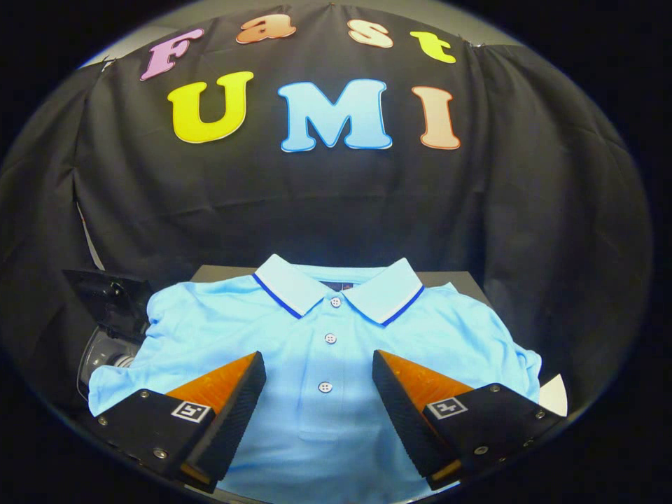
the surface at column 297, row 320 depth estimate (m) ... 0.182
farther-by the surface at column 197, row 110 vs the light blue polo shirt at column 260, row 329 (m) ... 0.371
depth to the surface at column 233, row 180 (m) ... 0.703
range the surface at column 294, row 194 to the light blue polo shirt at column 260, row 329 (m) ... 0.658
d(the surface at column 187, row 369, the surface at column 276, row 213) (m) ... 0.714
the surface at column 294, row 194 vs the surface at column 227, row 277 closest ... surface at column 227, row 277
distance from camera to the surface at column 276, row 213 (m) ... 0.780
